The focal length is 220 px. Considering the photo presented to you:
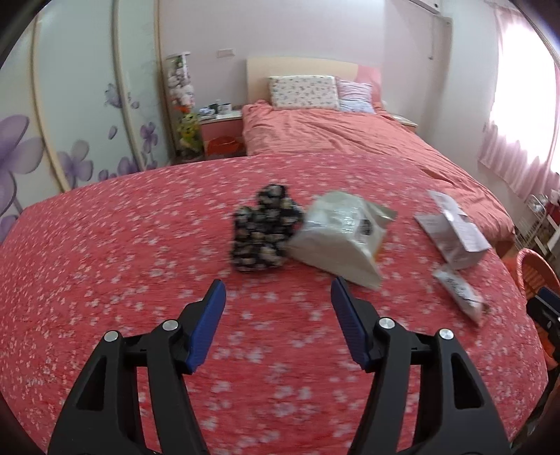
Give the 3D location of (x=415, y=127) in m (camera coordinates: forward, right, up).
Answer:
(1.981, 1.613, 1.186)

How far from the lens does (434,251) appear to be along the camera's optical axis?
8.62 inches

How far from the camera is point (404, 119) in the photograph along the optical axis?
2.087 m

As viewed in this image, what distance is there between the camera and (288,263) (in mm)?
212

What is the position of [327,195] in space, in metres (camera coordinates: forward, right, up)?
(0.257, 0.058, 0.040)

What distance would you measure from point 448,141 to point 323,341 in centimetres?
319.1

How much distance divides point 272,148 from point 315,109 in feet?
3.384

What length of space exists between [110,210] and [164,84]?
6.832 feet

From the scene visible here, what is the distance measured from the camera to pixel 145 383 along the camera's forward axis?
11.4 cm

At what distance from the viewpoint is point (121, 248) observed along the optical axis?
220mm

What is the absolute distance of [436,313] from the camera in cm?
15.9

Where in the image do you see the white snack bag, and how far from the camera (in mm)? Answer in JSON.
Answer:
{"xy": [338, 238], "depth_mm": 188}

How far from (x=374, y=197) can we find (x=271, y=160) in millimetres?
195

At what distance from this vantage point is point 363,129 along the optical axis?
57.10 inches

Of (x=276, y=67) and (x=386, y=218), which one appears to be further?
(x=276, y=67)

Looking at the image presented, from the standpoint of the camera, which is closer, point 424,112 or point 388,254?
point 388,254

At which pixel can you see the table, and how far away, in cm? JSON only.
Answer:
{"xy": [105, 252], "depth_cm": 21.4}

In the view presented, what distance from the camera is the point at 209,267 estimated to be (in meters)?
0.207

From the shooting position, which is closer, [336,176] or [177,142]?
[336,176]
